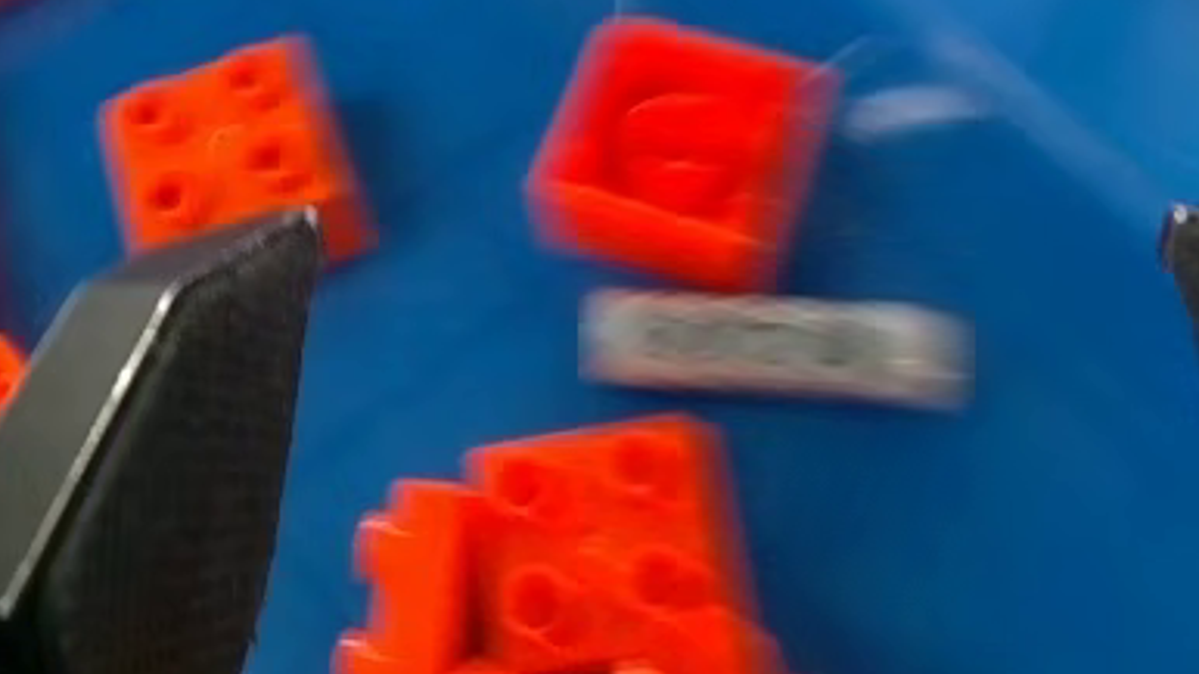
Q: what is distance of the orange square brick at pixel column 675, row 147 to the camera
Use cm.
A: 18.0 cm
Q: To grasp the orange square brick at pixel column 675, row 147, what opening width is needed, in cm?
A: 3.9 cm
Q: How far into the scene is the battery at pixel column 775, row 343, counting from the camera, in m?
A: 0.165 m
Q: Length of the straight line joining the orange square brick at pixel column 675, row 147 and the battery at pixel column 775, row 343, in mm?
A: 33 mm
